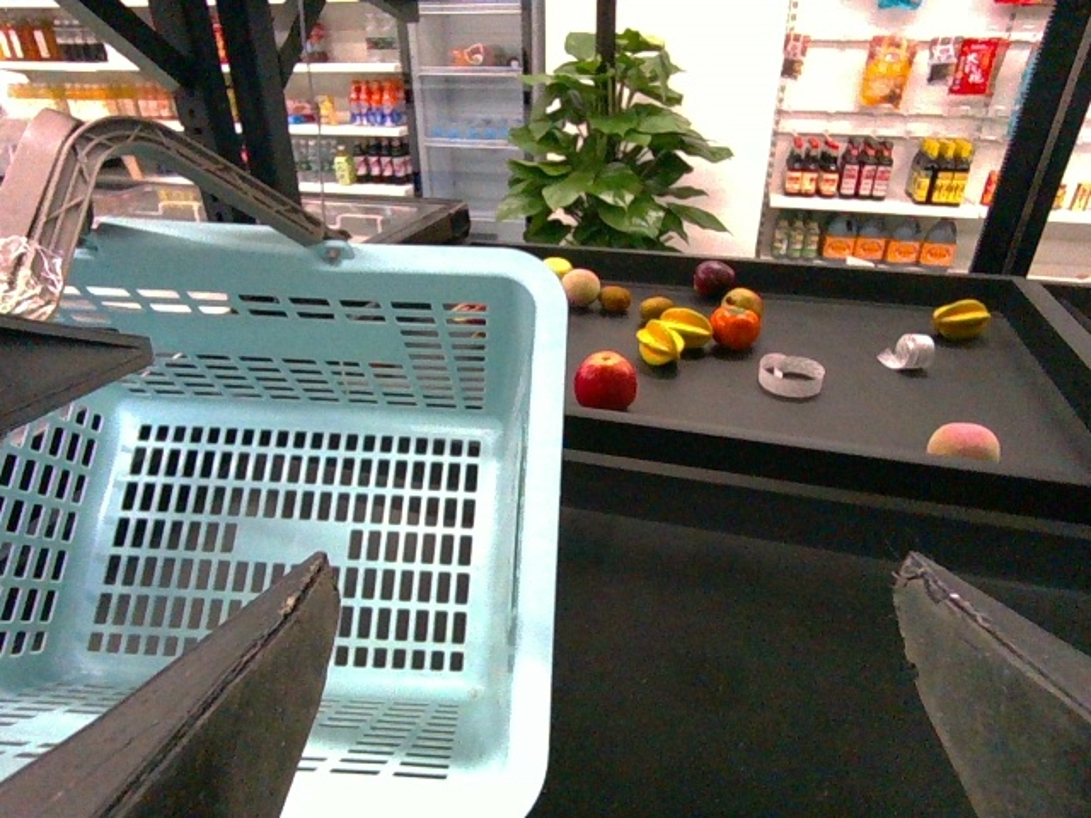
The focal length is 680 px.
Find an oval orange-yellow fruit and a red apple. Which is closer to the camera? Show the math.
Oval orange-yellow fruit: at (964, 440), depth ~ 82.3 cm
Red apple: at (606, 380), depth ~ 98.8 cm
Depths: 82.3 < 98.8
Closer: oval orange-yellow fruit
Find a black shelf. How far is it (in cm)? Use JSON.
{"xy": [819, 418], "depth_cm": 98.4}
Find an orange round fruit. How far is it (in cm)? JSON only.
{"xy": [737, 326], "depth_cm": 118.1}
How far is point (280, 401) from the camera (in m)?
0.497
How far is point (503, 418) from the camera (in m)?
0.475
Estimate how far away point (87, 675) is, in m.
0.439
